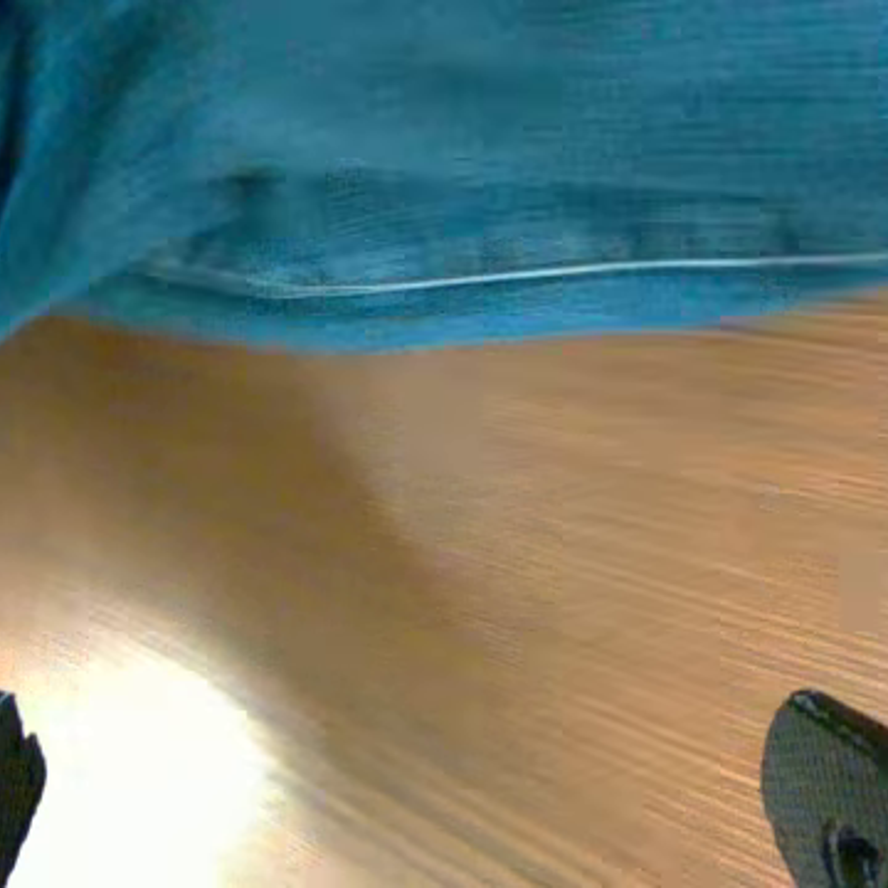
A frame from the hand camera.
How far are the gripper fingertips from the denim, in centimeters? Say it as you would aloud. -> Sixteen centimetres
